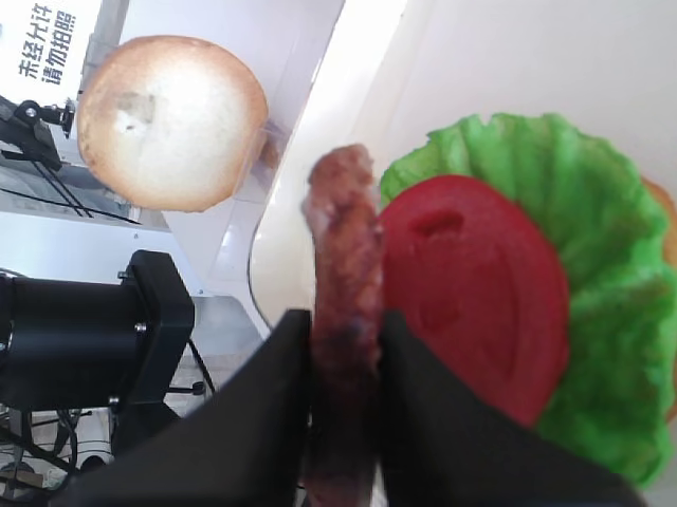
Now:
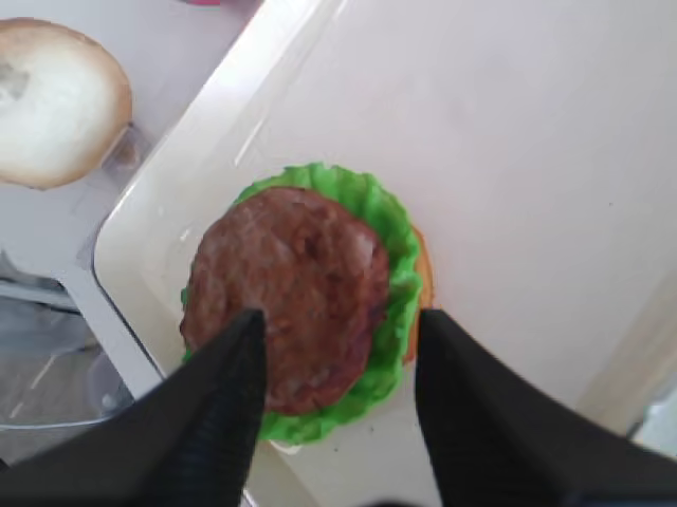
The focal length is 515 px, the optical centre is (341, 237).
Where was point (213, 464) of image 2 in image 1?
on the gripper
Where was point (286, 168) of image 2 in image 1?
[429, 135]
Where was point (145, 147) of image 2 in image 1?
[285, 145]
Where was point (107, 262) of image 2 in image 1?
[265, 280]
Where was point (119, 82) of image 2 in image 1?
[245, 80]
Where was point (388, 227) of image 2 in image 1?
[601, 192]
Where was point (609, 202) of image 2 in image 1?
out of view
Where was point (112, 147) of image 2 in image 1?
[257, 152]
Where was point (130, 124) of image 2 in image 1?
[268, 123]
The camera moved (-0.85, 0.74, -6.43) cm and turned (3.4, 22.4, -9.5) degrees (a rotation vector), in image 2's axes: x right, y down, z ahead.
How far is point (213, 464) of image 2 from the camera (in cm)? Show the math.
Same point in image 1: it moves with the camera, so can't triangulate
Depth ≈ 7.7 cm
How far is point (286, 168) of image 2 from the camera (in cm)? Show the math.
Same point in image 1: (429, 135)
Lens distortion: small
Without the rotation = (429, 135) rotated by (-3.4, -22.4, 9.5) degrees = (239, 165)
Disparity in x = 239 − 286 = -47 px
Pixels from centre = 239 − 341 = -102 px
Depth = (focal length × move right − pixels from centre × move ahead) / disparity = (515 × (-0.85) − (-102) × (-6.43)) / (-47) = (-437.75 − 655.86) / (-47) = -1093.61 / (-47) = 23.3 cm
